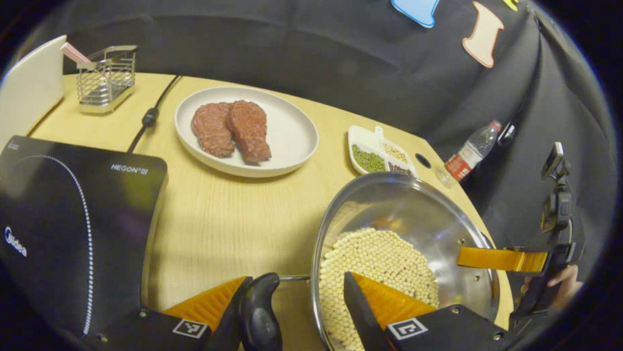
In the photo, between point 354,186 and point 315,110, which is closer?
point 354,186

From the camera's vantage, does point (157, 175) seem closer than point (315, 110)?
Yes

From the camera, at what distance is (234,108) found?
256 millimetres

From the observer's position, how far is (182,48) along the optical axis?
0.321 meters

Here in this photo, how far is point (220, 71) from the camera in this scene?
0.400m

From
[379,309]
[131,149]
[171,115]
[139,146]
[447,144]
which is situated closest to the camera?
[379,309]

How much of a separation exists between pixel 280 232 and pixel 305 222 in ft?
0.107

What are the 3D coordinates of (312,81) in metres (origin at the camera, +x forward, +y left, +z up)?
(0.479, -0.004, 0.260)

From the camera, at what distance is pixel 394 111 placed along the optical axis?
585 mm

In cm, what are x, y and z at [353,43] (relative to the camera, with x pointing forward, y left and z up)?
(41.5, -10.6, 35.7)

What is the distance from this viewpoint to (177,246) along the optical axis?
14.1 centimetres

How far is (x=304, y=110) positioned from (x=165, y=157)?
0.990 ft

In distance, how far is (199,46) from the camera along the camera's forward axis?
1.096 feet

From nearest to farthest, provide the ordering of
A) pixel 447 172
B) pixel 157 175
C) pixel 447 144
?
pixel 157 175 < pixel 447 172 < pixel 447 144

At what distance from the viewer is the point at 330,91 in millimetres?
510

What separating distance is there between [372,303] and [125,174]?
0.194 metres

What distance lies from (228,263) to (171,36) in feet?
1.633

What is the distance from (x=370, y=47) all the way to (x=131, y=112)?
1.741 feet

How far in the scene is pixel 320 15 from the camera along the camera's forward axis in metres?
0.346

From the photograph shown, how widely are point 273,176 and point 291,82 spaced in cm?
33.8

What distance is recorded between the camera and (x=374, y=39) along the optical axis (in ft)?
1.347

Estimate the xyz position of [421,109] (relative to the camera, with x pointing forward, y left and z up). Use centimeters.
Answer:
(58.9, -35.5, 23.5)

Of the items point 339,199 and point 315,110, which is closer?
point 339,199
